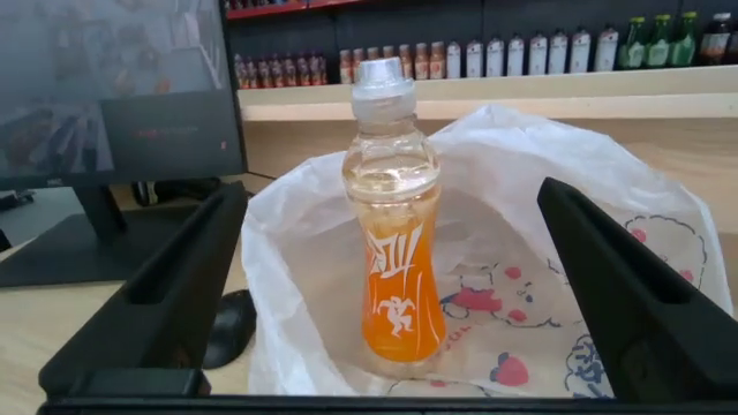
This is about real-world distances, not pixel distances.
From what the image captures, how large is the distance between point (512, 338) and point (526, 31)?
5.746 ft

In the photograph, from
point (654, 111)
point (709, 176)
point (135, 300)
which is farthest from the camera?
point (709, 176)

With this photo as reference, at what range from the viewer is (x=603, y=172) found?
265mm

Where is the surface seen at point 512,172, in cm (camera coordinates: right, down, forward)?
(11.7, -2.7, 29.7)

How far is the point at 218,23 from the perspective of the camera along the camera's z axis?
42.6 centimetres

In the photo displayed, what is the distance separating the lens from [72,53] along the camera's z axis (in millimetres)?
441

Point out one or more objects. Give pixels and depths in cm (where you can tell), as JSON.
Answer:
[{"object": "bottle", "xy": [393, 231], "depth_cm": 24.2}, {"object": "bag", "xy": [660, 244]}]

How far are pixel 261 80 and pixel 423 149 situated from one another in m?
1.80

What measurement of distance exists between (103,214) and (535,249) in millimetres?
559

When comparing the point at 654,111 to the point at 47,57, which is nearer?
the point at 654,111

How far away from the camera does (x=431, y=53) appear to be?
1.70 m

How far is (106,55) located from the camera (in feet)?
1.44

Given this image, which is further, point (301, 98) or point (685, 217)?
point (301, 98)

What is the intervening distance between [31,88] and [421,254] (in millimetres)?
505

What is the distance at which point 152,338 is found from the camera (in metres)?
0.07

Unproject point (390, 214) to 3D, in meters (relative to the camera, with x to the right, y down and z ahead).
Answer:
(0.016, 0.005, 0.237)

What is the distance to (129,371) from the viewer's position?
61 millimetres

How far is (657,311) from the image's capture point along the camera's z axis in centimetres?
7.3
